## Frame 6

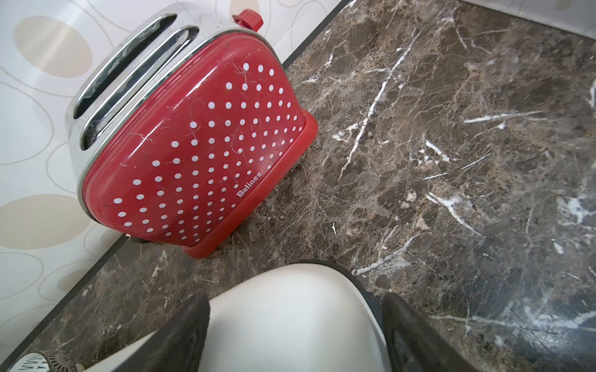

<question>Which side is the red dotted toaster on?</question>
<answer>left</answer>
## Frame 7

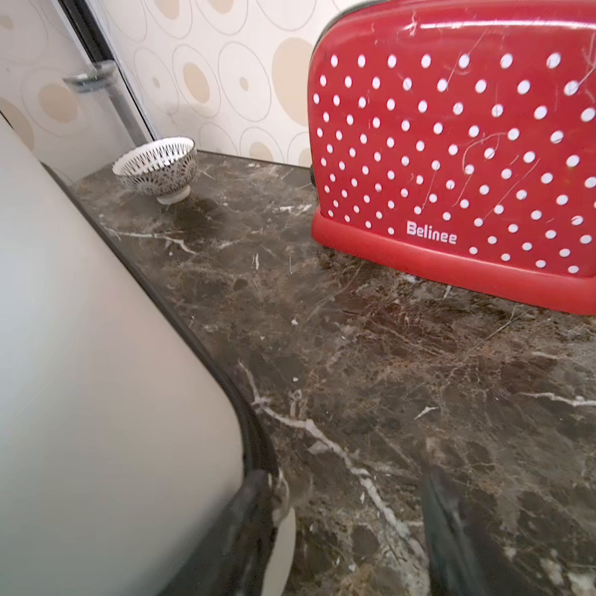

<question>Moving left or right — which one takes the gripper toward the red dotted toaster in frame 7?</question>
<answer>right</answer>
